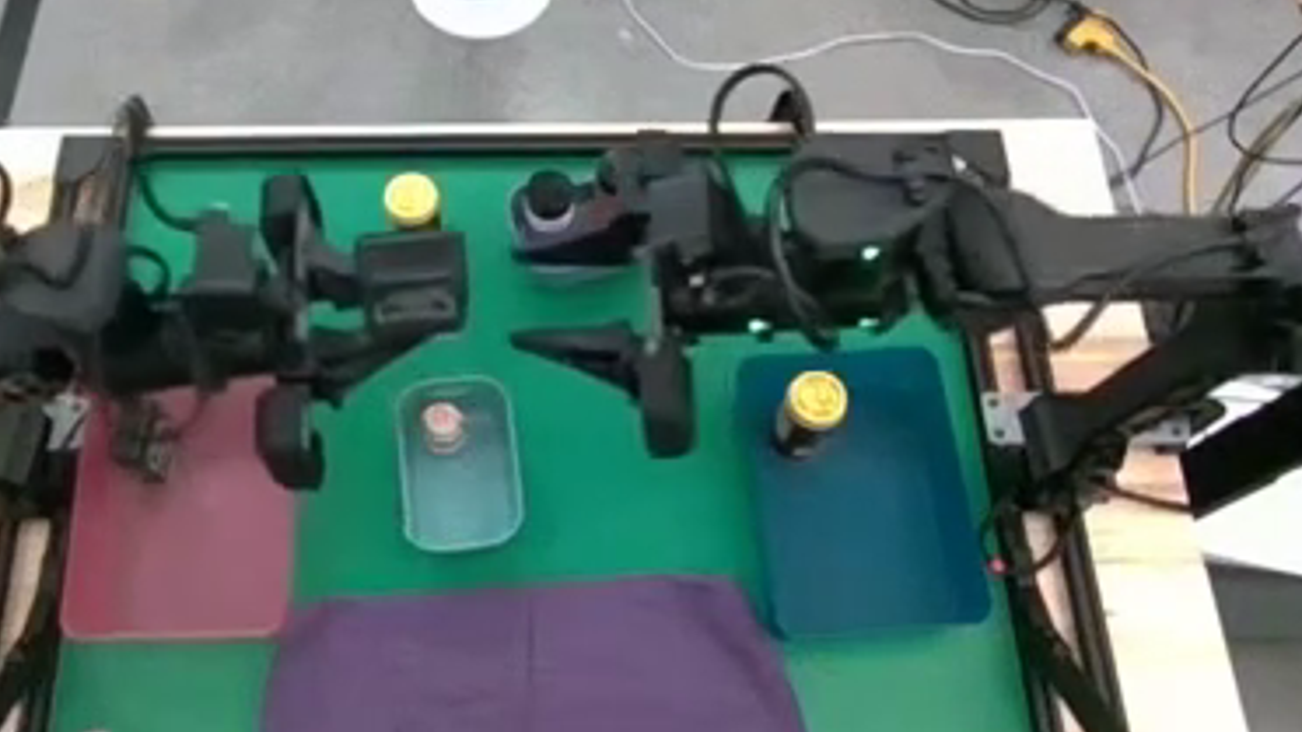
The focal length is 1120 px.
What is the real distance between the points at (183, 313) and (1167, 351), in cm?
66.3
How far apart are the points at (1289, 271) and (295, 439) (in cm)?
54.7
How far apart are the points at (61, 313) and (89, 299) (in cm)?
1.5
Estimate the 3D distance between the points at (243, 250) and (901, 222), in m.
0.330
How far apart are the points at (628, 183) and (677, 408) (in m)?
0.141
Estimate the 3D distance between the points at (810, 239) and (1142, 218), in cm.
20.6
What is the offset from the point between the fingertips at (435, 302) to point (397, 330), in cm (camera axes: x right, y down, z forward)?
-2.1, 1.6, -1.5
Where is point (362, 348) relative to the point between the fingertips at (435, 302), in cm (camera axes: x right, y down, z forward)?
-4.0, 2.6, -2.1
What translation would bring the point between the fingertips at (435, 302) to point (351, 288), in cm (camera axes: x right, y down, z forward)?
-5.0, -0.8, 1.0
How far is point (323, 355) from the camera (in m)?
0.614
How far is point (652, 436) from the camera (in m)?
0.578
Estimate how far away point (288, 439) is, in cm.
58.4
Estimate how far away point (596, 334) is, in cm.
60.3
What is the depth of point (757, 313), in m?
0.598
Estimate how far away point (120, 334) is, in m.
0.602
